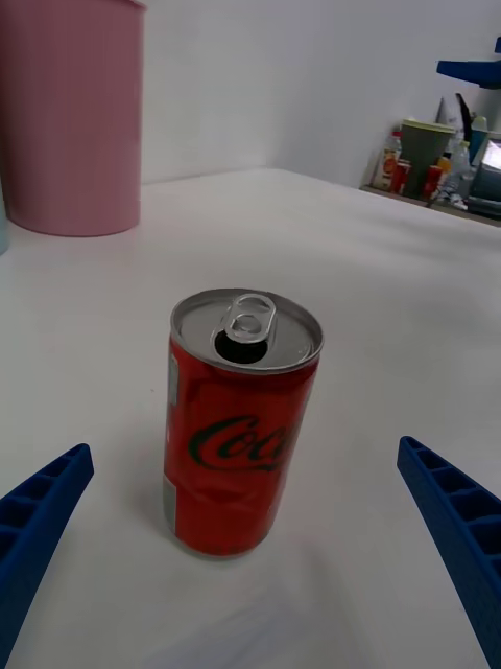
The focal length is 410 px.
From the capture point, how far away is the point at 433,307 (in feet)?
1.378

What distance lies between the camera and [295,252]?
0.501 meters

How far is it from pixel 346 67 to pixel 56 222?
0.938 m

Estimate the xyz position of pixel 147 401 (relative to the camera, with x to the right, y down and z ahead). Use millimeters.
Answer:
(-60, 39, 243)

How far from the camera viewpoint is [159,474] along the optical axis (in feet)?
0.661

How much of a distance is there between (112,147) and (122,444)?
1.107 ft

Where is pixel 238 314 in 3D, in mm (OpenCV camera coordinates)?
(-4, -8, 142)

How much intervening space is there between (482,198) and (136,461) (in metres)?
1.822

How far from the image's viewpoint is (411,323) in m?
0.382

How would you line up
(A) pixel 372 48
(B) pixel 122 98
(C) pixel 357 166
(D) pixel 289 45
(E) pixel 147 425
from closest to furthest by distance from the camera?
(E) pixel 147 425
(B) pixel 122 98
(D) pixel 289 45
(A) pixel 372 48
(C) pixel 357 166

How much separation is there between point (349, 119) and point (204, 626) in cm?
129.6

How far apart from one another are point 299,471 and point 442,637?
0.289 feet

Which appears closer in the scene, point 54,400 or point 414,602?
point 414,602

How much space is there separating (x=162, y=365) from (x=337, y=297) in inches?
8.11

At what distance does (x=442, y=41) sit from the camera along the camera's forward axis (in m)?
1.499

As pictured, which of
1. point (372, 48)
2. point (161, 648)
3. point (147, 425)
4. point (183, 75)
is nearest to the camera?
point (161, 648)

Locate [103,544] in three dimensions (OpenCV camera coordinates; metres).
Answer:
(-0.060, 0.086, 0.168)

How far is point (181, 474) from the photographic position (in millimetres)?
151

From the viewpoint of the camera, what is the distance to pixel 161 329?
1.024 feet

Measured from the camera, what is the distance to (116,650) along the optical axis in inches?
5.45

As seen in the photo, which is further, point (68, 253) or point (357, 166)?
point (357, 166)

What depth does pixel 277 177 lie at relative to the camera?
2.875 ft
